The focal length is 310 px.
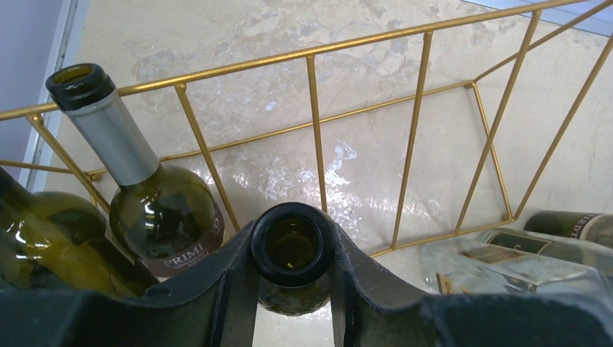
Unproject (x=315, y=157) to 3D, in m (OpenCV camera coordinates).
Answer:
(0.005, -0.025, 0.406)

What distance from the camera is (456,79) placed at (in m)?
0.43

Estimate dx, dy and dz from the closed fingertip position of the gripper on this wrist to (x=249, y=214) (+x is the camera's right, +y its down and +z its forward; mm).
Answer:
(-71, 24, 245)

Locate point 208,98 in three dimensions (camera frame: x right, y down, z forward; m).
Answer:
(-0.131, -0.099, 0.396)

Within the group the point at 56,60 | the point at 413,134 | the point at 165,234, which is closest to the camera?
the point at 165,234

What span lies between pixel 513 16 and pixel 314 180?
1.241ft

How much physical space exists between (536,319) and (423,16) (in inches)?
19.16

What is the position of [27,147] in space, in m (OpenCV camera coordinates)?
(-0.364, -0.037, 0.394)

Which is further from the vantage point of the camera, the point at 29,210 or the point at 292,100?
the point at 292,100

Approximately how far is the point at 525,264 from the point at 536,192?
225 millimetres

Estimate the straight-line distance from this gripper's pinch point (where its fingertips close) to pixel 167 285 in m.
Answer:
0.08

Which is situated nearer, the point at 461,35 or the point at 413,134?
the point at 413,134

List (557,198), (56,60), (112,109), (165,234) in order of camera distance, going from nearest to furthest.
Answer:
1. (112,109)
2. (165,234)
3. (56,60)
4. (557,198)

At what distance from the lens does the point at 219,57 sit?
40.0 centimetres

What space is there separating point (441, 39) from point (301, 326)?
0.43 meters

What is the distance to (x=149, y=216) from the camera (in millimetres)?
205

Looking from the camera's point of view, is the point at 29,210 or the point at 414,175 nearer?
the point at 29,210

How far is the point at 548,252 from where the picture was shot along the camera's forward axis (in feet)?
1.00

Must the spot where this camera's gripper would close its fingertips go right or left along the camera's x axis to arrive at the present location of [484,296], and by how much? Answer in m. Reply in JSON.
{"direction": "right", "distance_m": 0.027}

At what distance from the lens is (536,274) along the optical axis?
242 millimetres

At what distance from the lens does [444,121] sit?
0.43 meters

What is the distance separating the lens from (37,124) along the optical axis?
0.593ft

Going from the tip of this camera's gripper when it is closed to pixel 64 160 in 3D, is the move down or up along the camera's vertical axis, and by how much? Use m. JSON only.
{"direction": "up", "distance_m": 0.035}

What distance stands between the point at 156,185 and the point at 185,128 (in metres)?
0.20

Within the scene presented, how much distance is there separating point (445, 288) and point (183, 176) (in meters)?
0.30

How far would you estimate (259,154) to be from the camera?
1.309 feet

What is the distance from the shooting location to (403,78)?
16.70 inches
